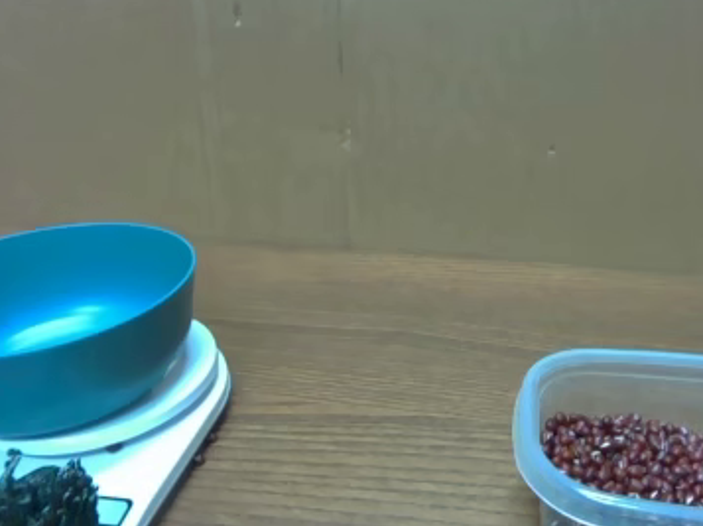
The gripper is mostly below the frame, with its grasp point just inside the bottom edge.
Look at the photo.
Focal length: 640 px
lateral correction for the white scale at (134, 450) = Left.
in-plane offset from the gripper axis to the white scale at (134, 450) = Left 150 millimetres / down 163 millimetres.
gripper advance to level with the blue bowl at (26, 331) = 285 millimetres.
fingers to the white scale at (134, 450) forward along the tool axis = 201 millimetres.
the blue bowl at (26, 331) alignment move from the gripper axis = Left 250 millimetres / down 139 millimetres.
